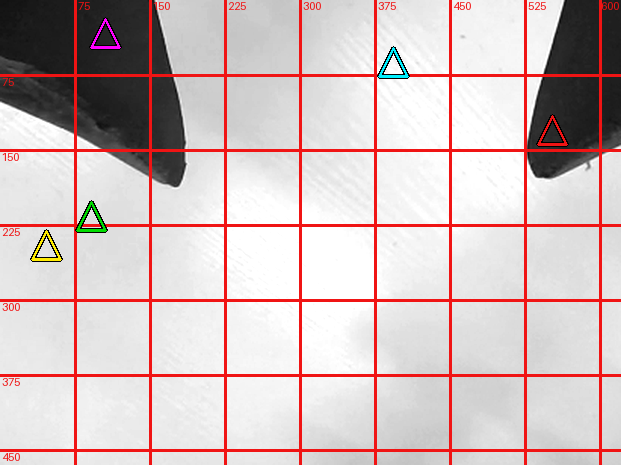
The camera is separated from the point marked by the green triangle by 303 mm.
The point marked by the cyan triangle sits 324 mm from the camera.
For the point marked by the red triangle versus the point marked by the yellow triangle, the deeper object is the point marked by the yellow triangle.
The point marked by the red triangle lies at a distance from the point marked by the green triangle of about 238 mm.
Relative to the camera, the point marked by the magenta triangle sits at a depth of 100 mm.
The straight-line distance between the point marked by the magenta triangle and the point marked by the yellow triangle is 226 mm.
